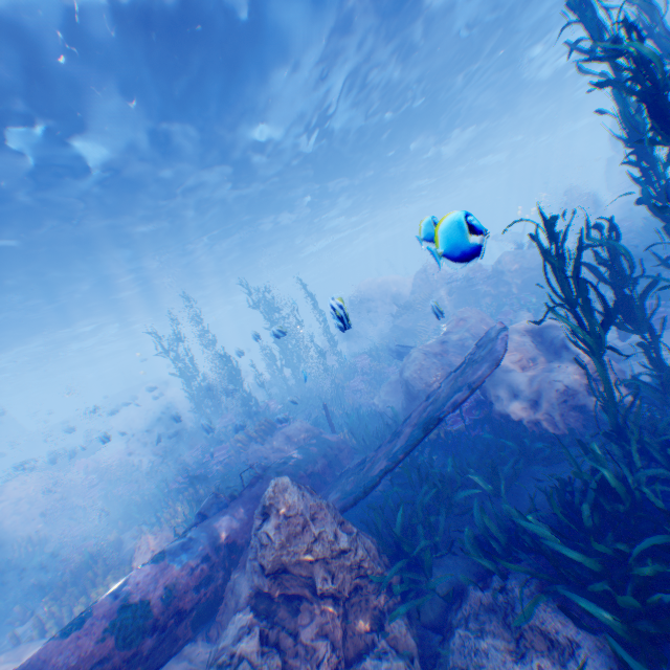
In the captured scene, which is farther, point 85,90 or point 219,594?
point 85,90

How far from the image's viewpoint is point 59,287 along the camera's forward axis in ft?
66.3

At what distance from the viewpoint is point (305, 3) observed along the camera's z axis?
381 inches

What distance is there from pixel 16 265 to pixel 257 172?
12.3m

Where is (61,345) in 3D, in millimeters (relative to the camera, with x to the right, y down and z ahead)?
(-26993, 1084, 33031)

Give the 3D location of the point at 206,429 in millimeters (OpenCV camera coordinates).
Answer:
(-5057, 3736, 13211)

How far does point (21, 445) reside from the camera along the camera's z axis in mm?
35219

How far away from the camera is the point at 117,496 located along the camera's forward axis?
16.5 meters

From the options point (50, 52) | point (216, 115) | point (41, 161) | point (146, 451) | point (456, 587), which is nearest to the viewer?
point (456, 587)

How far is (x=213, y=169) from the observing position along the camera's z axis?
15602mm

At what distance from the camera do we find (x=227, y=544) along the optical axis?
6113mm

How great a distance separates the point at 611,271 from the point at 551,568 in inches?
174

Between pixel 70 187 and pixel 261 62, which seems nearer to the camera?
pixel 261 62

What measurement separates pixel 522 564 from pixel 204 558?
495cm

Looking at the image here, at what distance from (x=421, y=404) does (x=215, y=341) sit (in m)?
16.0

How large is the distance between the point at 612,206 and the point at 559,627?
27330 mm

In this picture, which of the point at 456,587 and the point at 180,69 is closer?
the point at 456,587

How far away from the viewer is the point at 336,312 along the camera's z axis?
410 centimetres

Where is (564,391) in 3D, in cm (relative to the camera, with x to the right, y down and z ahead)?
(463, 113, 675)

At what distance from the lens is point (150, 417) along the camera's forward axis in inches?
1438

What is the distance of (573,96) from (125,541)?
45.6 metres

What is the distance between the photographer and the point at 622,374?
728cm

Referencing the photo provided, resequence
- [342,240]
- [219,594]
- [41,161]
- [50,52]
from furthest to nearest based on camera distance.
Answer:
1. [342,240]
2. [41,161]
3. [50,52]
4. [219,594]
